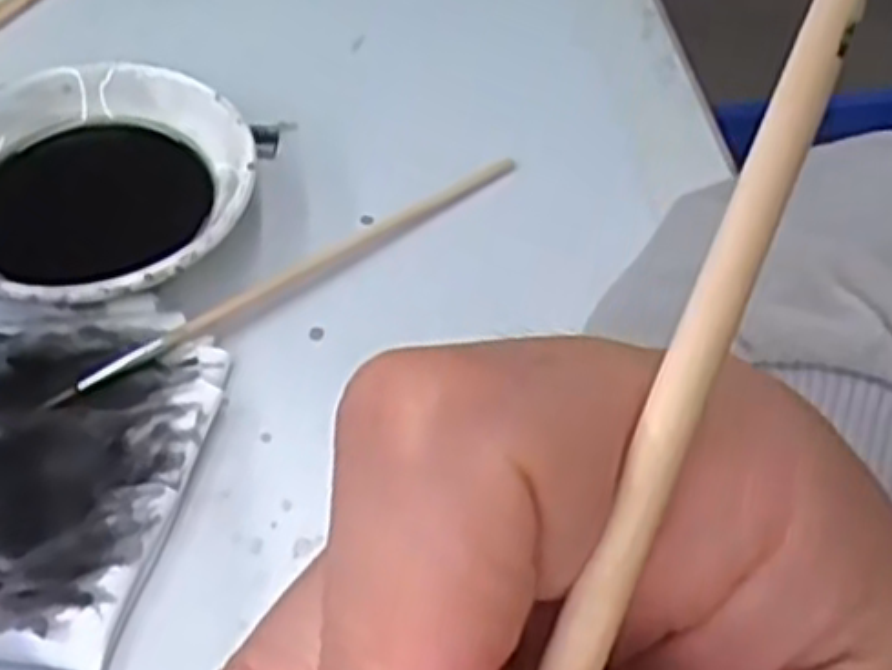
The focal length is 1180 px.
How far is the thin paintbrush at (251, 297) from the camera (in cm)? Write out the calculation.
Edge pixels: (52, 407), (515, 163)
Real size parallel to the image plane: about 15.1 cm
Apparent size = sqrt((515 - 52)^2 + (407 - 163)^2) = 523 px
Depth = focal length * real size / apparent size = 1180 * 15.1 / 523 = 34.1 cm
